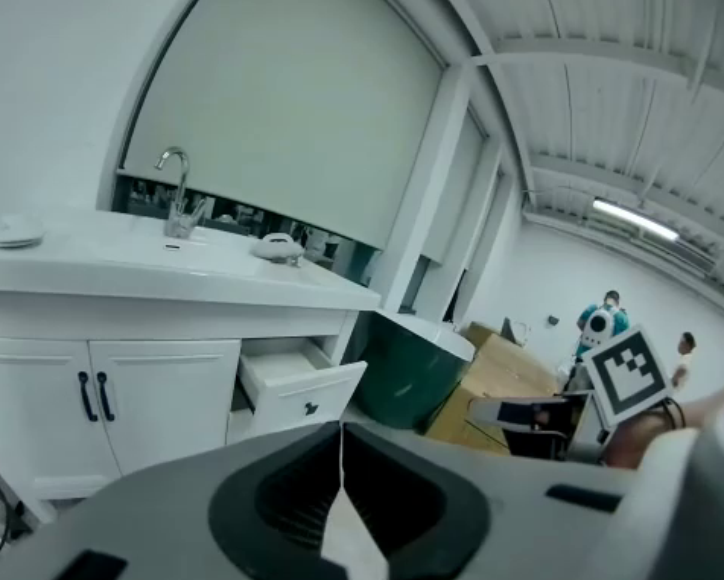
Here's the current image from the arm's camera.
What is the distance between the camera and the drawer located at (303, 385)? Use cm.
44.9 cm.

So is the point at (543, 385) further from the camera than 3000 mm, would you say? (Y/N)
N.

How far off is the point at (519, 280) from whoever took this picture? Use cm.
372.3 cm.

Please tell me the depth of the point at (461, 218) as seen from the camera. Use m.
2.388 m.

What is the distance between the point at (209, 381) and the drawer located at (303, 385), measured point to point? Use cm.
22.2 cm.

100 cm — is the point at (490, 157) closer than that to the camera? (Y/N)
N.

